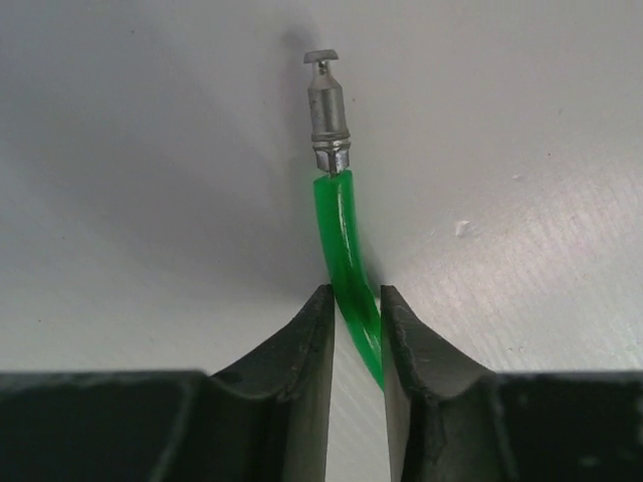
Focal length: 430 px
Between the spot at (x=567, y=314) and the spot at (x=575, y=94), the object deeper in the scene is the spot at (x=567, y=314).
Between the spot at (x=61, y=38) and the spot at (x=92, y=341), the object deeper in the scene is the spot at (x=92, y=341).
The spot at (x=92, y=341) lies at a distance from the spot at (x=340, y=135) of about 11.2 centimetres.
